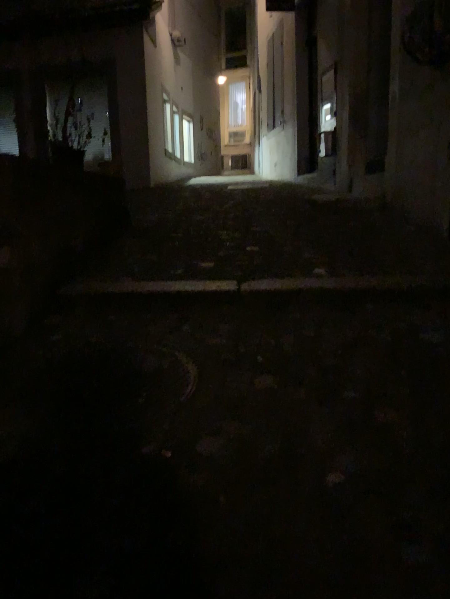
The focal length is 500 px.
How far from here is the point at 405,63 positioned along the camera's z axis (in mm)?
4266

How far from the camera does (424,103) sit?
4.10 metres

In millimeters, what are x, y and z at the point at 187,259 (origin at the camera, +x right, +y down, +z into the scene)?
(-260, -237, 3545)

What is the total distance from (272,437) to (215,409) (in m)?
0.26

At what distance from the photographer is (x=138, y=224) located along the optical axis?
15.0 feet

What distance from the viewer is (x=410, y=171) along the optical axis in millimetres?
4379

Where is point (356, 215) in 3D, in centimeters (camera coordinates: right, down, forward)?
(127, -75, 479)

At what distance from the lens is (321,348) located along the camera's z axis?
2.31m

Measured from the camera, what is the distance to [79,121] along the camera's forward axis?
439cm

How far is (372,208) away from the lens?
16.2ft

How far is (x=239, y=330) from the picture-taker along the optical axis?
2.50m

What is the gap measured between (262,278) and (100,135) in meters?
2.30

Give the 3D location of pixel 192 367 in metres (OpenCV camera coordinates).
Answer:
(-0.14, 0.32, 2.17)

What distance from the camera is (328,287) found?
300cm
